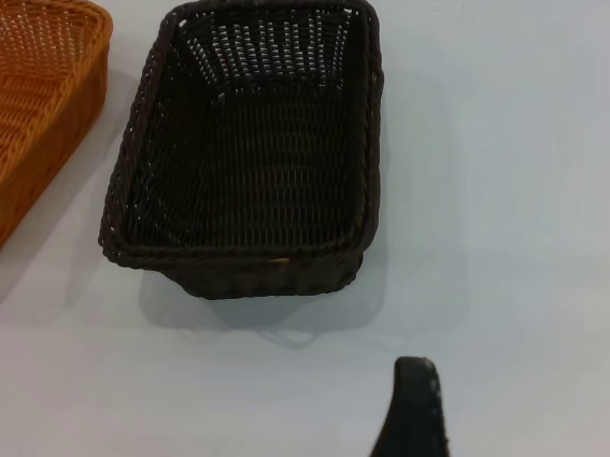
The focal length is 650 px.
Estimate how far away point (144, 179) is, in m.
0.503
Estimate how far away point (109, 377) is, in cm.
49.1
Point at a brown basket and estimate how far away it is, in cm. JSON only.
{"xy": [244, 190], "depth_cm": 58.2}
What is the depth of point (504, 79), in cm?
65.4
